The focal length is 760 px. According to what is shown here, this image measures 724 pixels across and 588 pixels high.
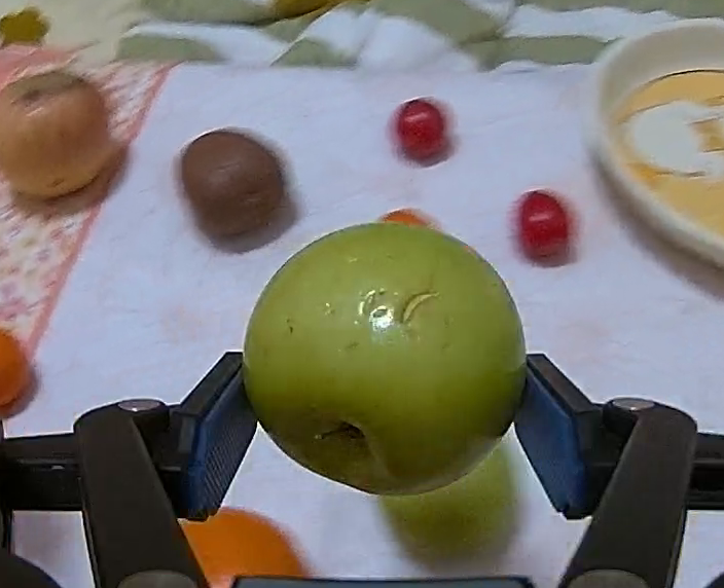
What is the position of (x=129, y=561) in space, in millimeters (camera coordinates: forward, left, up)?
(67, 22, -26)

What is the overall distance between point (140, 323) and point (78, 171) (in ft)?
0.31

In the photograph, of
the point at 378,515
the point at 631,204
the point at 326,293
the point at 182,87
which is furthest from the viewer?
the point at 182,87

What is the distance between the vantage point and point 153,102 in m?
0.45

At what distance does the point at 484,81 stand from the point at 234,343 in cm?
22.3

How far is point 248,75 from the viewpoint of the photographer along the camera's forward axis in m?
0.46

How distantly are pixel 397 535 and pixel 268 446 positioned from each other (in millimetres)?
64

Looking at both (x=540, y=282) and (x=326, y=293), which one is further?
(x=540, y=282)

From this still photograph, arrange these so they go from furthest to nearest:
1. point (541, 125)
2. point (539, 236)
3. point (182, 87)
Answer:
point (182, 87) → point (541, 125) → point (539, 236)

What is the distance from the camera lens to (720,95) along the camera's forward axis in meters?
0.41

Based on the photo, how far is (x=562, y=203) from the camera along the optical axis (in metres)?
0.35

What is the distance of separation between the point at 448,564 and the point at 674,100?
0.30m

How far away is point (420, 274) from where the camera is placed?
0.12m

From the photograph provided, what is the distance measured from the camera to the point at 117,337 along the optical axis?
34.3cm

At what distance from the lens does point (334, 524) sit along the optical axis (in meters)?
0.29

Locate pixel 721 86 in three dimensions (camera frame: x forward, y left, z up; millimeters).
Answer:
(419, -219, 121)

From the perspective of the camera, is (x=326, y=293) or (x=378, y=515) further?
(x=378, y=515)

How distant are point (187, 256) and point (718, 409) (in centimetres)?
25.6

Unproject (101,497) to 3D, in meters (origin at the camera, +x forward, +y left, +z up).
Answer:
(0.079, 0.028, -0.023)

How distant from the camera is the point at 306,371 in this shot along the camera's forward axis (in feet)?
0.39

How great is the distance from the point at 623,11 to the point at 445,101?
0.50 metres

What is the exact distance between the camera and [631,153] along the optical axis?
0.39 metres

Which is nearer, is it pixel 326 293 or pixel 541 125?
pixel 326 293
